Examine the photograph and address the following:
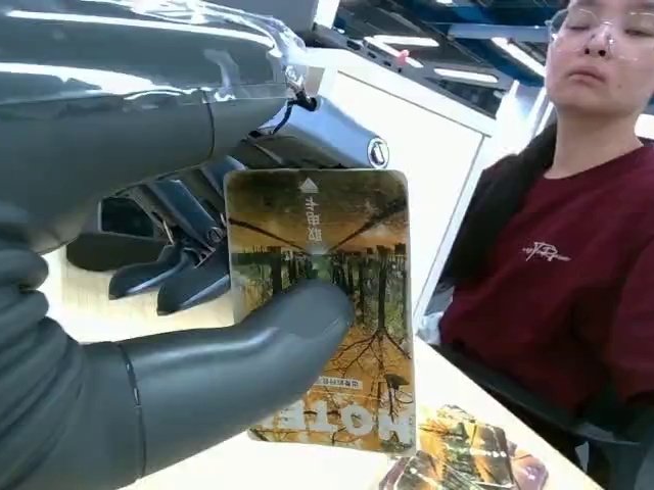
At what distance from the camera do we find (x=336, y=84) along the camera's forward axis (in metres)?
0.341

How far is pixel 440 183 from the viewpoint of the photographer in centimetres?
43.6

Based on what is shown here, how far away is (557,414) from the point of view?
1.784 feet

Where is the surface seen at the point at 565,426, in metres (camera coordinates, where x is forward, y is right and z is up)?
(0.527, 0.293, -0.223)

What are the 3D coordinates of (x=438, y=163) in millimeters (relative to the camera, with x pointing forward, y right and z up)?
(425, 108, 79)

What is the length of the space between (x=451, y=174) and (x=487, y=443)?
0.248 metres

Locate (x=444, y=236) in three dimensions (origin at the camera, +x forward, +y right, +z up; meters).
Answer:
(0.468, 0.125, 0.009)

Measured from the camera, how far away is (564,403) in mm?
564

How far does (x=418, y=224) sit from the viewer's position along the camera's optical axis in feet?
1.458

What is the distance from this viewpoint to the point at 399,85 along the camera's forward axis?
364mm

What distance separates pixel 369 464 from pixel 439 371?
18.4cm

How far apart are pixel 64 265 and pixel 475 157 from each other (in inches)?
16.12

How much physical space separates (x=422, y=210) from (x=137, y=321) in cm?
27.8

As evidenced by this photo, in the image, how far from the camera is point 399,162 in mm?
401

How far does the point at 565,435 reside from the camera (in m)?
0.536

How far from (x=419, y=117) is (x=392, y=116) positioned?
0.097 ft

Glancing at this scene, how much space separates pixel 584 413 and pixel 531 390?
0.071 m

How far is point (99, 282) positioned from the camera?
16.06 inches
